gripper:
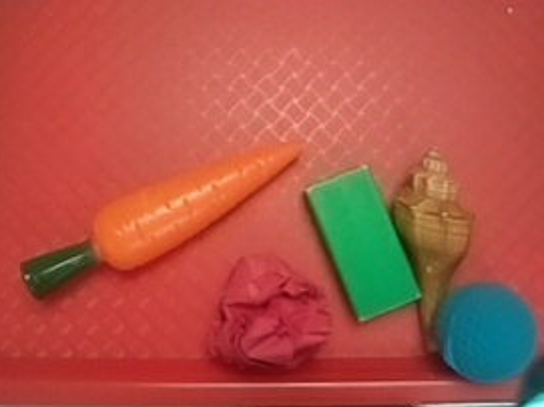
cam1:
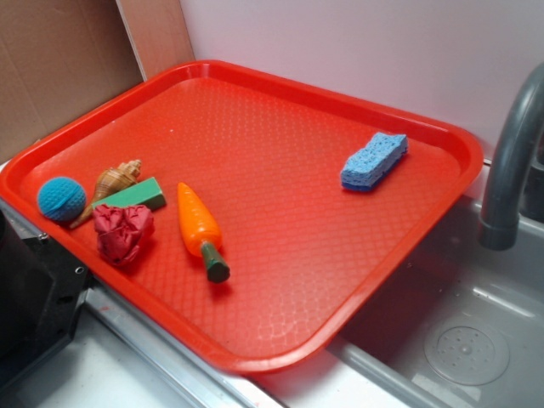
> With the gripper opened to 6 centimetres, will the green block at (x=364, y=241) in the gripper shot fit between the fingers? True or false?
True.
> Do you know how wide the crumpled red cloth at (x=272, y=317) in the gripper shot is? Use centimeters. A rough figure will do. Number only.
5
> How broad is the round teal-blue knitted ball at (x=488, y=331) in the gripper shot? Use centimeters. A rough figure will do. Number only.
4
